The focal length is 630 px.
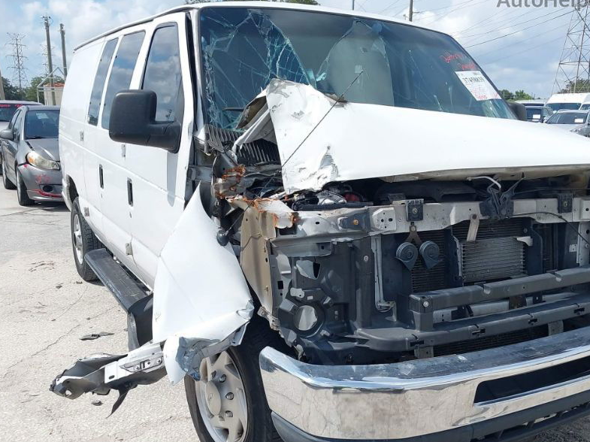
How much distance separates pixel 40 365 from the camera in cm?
445

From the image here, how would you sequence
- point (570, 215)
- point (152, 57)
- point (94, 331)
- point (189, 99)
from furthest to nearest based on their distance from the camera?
1. point (94, 331)
2. point (152, 57)
3. point (189, 99)
4. point (570, 215)

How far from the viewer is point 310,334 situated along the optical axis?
2440 millimetres

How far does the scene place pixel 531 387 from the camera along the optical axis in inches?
101

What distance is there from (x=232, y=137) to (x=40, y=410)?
6.68ft

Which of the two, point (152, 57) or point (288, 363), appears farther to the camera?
point (152, 57)

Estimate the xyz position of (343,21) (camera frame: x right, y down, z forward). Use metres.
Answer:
(0.32, -1.28, 4.09)

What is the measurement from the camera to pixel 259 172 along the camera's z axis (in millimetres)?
2968

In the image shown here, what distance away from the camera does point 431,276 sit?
8.72ft

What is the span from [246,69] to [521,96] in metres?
59.1

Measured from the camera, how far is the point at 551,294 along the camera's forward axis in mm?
2856

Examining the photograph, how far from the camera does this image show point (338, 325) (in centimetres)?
246

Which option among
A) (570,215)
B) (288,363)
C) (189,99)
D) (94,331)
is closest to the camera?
(288,363)

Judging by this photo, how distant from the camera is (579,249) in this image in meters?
2.98

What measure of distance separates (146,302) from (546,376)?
6.54 feet

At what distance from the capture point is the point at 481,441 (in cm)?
244

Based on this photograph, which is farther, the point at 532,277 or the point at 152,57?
the point at 152,57

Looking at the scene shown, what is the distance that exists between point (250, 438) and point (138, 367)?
1.97 ft

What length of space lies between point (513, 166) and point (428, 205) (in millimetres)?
391

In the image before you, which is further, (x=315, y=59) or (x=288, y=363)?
(x=315, y=59)

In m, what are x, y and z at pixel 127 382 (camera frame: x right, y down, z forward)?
(-0.76, 0.74, 2.89)

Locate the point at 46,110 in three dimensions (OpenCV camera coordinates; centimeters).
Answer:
(-476, -212, 1250)

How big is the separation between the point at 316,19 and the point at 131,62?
1411 mm
